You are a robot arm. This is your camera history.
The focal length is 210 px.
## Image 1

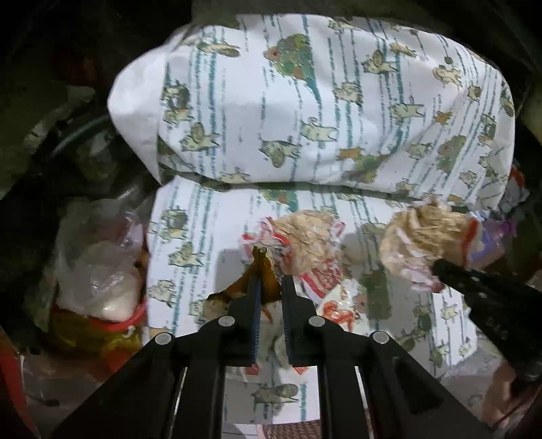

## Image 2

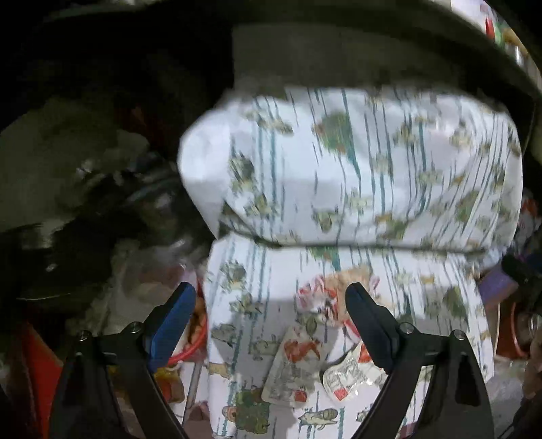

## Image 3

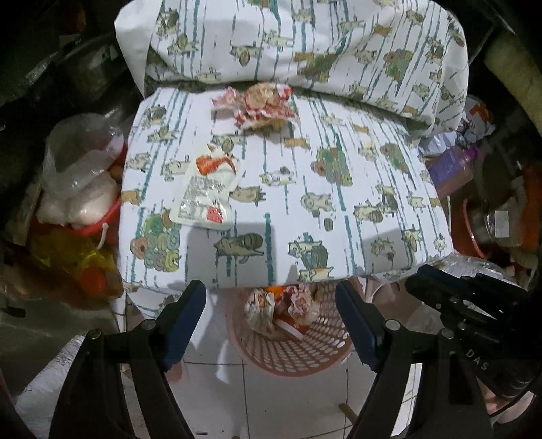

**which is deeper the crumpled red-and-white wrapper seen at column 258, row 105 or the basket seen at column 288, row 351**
the basket

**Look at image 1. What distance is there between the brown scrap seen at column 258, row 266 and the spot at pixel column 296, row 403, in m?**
0.193 m

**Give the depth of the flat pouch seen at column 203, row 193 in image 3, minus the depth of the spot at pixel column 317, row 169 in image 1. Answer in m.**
-0.043 m

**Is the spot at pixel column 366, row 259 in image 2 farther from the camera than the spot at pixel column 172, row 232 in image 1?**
yes

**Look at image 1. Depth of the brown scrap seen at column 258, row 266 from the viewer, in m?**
0.128 m

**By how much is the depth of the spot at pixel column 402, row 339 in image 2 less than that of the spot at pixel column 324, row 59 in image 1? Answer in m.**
0.145 m

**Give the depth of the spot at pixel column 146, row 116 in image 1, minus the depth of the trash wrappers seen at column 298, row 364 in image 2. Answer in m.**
-0.045 m

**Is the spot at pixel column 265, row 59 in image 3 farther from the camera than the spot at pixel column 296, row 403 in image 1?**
yes

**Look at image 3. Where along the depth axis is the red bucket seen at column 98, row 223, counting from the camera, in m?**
0.286 m

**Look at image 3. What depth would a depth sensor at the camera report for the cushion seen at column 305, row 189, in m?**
0.270 m

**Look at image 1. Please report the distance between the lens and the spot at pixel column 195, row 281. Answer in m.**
0.251 m

